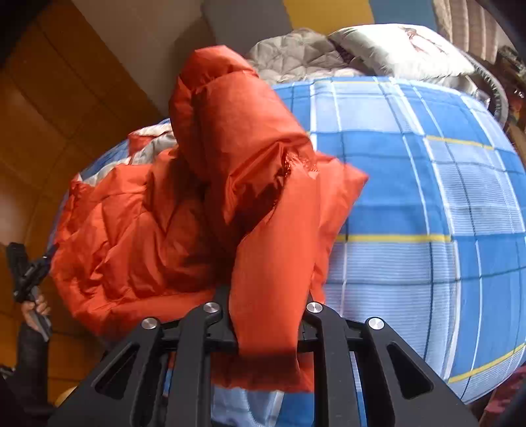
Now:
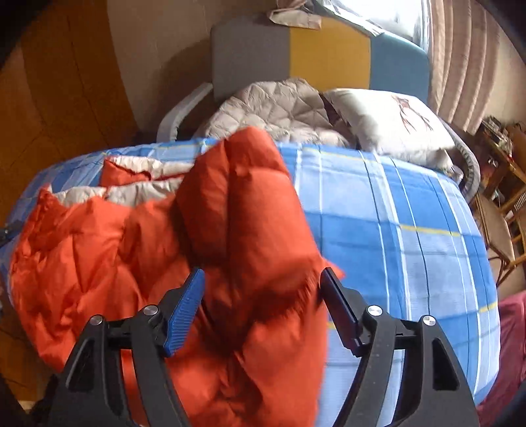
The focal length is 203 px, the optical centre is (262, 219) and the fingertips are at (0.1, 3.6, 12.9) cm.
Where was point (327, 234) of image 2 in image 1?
[350, 148]
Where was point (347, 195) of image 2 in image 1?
[365, 113]
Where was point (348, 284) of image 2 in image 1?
[377, 193]
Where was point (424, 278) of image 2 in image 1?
[461, 188]
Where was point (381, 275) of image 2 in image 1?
[413, 183]
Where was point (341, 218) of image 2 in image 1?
[362, 133]
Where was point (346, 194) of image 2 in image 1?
[364, 112]
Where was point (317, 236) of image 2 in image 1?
[340, 152]
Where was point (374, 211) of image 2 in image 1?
[396, 125]
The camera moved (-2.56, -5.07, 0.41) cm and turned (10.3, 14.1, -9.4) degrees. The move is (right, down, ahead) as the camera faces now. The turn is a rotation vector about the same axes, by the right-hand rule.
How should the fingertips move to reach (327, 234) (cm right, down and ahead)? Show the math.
Same point in image 1: (350, 148)
Lens distortion: too large to triangulate
Depth by eye ≈ 25.5 cm
Right of the camera ≈ 8.5 cm
Down from the camera ≈ 1.9 cm
Offset = (right, down, depth) − fingertips = (8.5, 1.9, 25.5) − (0.1, 3.6, 12.9) = (8.4, -1.7, 12.6) cm
Would closing now pinch that exact spot? no
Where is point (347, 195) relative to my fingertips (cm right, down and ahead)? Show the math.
Same point in image 1: (365, 113)
Lens distortion: too large to triangulate
Depth by eye ≈ 29.6 cm
Right of the camera ≈ 13.3 cm
Down from the camera ≈ -3.7 cm
Offset = (right, down, depth) − fingertips = (13.3, -3.7, 29.6) − (0.1, 3.6, 12.9) = (13.2, -7.3, 16.7) cm
Would closing now pinch that exact spot? no
